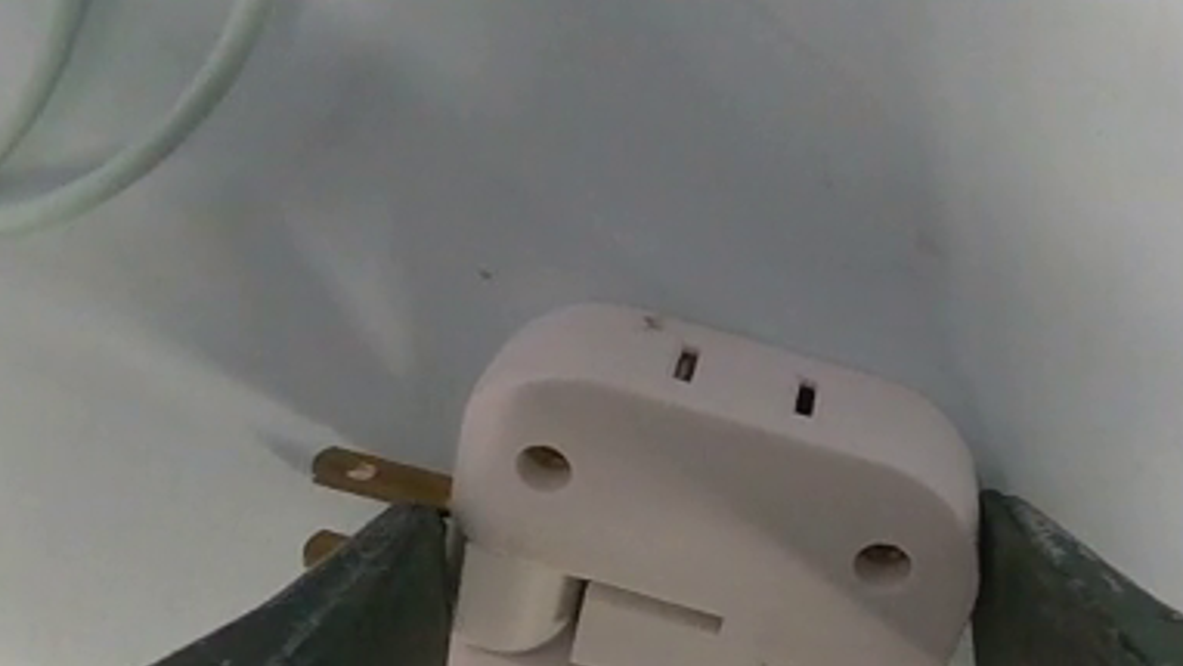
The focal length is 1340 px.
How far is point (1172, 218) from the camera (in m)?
0.129
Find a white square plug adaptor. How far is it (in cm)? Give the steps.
Position in the image: (713, 490)
Edges: (458, 523), (943, 665)
Size in pixels = sqrt((943 - 458)^2 + (665 - 523)^2) = 505 px
Actual size ≈ 5.4 cm
Depth = focal length * actual size / size in pixels = 1340 * 5.4 / 505 = 14.3 cm
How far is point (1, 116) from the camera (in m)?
0.143
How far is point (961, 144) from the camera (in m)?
0.129
